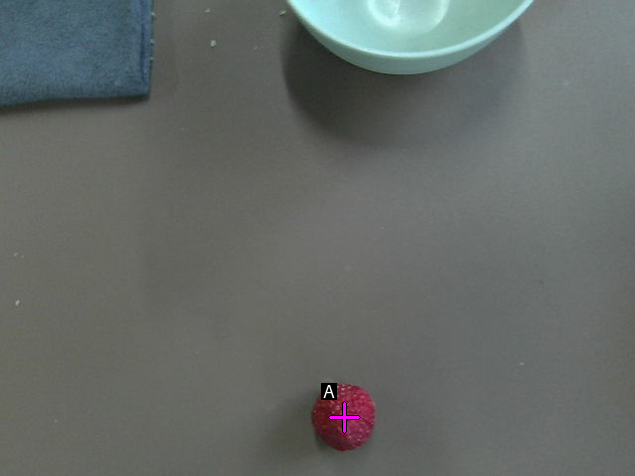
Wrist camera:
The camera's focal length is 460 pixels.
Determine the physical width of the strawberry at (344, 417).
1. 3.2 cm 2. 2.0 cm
1
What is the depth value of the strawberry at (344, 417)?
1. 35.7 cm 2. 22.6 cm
2
